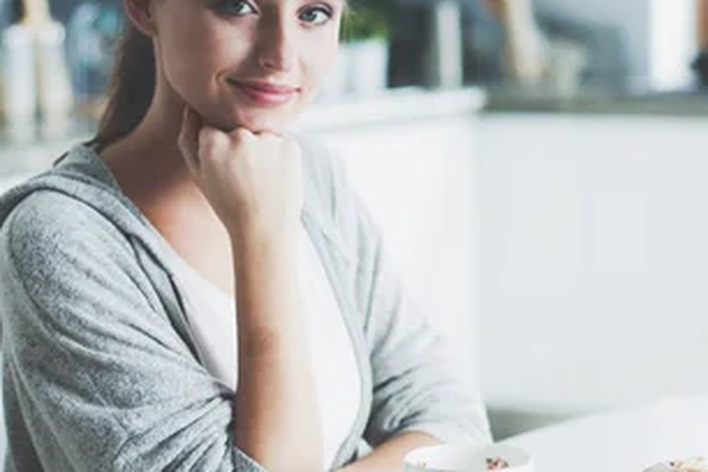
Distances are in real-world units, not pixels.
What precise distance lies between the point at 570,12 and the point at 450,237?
27.7 inches

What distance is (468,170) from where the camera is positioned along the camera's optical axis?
12.6ft

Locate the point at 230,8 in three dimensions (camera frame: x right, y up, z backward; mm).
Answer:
(-104, 192, -1392)

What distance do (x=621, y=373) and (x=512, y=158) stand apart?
1.82 ft

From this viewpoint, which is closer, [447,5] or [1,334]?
[1,334]

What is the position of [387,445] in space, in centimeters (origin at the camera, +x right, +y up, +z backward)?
(3, -19, -147)

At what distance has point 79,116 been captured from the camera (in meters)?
3.06

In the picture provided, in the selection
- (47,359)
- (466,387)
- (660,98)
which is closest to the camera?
(47,359)

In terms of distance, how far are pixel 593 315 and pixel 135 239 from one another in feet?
8.19

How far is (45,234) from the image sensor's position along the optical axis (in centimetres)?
133

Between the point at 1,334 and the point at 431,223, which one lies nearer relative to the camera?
the point at 1,334

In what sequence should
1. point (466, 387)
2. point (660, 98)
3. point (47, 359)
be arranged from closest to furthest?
point (47, 359) → point (466, 387) → point (660, 98)

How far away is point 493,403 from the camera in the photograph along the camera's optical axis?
13.0 ft

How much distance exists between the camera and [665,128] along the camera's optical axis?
358 centimetres

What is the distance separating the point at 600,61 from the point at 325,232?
2.60 metres

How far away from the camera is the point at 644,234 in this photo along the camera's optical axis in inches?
143

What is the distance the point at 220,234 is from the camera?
1.48m

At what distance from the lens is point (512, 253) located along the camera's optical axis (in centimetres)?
387

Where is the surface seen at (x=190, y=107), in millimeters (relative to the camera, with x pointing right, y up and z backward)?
(-142, 112, -1452)

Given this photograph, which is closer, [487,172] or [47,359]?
[47,359]

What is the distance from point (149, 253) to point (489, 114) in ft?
8.20

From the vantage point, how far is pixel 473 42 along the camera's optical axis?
13.8 feet

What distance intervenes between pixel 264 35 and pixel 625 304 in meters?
2.45
